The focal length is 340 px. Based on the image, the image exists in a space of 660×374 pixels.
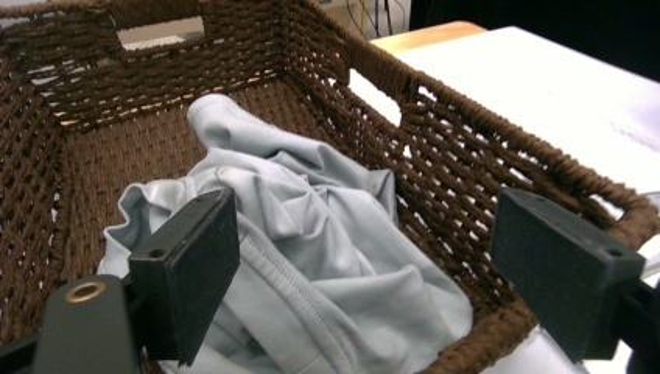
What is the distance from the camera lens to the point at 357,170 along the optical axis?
232 millimetres

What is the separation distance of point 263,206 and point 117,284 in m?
0.084

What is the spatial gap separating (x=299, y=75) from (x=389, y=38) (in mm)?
290

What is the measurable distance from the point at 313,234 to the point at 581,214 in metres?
0.131

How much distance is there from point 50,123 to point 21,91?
0.039 metres

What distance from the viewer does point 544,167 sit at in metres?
0.171

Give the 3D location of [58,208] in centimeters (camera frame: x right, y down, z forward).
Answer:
(-21.7, 1.7, 26.9)

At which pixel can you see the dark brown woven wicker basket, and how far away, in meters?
(484, 165), 0.199 meters

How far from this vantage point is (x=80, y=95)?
321 mm

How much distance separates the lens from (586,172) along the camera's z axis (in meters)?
0.156

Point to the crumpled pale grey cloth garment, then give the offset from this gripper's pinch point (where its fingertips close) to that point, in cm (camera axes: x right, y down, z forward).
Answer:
(312, 257), offset (-1.9, 2.8, 4.9)

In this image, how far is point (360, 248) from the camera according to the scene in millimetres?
197

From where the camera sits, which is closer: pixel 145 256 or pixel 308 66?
pixel 145 256

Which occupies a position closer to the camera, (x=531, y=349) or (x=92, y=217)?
(x=531, y=349)

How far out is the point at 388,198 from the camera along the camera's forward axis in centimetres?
25.5

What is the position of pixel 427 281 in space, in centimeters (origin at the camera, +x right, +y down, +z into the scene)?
(5.6, 5.4, 19.0)

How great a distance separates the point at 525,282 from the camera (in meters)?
0.084

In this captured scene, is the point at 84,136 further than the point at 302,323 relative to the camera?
Yes

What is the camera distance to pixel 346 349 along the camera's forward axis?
0.146 m
